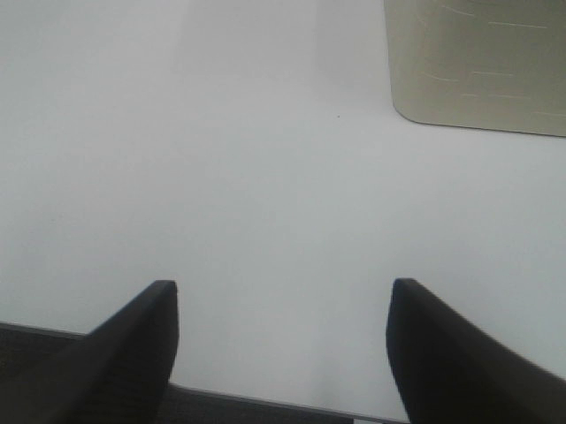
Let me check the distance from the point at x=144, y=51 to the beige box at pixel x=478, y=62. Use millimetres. around 361 mm
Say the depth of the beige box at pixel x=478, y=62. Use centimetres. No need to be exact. around 38 cm
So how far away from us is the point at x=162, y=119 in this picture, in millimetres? around 458 mm
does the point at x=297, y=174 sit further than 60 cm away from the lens no
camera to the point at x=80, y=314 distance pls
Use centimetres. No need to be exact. around 34 cm
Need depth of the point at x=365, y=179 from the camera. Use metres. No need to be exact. around 0.42 m
